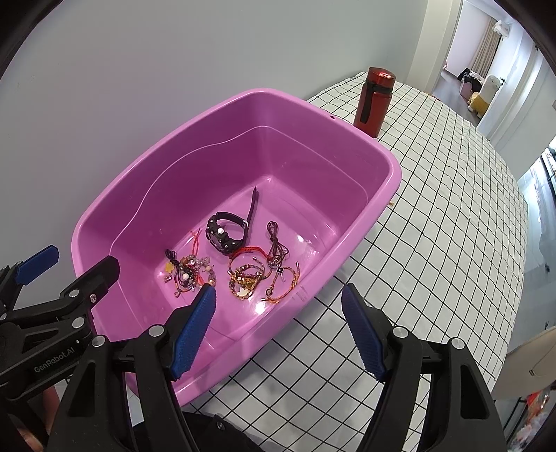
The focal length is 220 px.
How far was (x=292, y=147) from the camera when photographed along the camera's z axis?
0.322 metres

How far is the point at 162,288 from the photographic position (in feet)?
1.087

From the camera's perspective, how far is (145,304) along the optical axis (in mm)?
258

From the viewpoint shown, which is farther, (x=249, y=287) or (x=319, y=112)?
(x=249, y=287)

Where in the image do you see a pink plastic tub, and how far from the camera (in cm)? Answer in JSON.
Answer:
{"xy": [393, 181], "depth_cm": 19.2}

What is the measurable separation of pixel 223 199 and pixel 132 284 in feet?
0.721

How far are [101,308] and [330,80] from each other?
2.672ft

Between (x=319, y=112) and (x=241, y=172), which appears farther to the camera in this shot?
(x=241, y=172)

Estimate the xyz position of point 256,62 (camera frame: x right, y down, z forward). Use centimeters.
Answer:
(-4.6, -35.2, 36.2)

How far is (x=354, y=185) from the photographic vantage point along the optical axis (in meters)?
0.275

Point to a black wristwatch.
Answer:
(225, 233)

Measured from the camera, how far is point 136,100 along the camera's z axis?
239mm

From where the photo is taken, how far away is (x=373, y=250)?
1.166ft

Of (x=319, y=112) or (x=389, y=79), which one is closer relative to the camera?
(x=319, y=112)

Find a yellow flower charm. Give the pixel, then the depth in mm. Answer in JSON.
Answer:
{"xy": [169, 267], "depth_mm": 347}

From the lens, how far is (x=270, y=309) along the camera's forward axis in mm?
314

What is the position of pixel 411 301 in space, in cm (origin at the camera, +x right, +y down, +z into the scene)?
(23.7, 13.1, 30.9)

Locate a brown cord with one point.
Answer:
(276,245)

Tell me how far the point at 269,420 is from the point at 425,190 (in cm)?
56.0

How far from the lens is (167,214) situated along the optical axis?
30.6 cm

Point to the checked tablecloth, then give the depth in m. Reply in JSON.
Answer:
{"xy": [435, 226], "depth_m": 0.372}

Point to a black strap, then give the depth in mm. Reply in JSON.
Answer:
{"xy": [366, 104], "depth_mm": 406}

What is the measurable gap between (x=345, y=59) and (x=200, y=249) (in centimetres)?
76.7
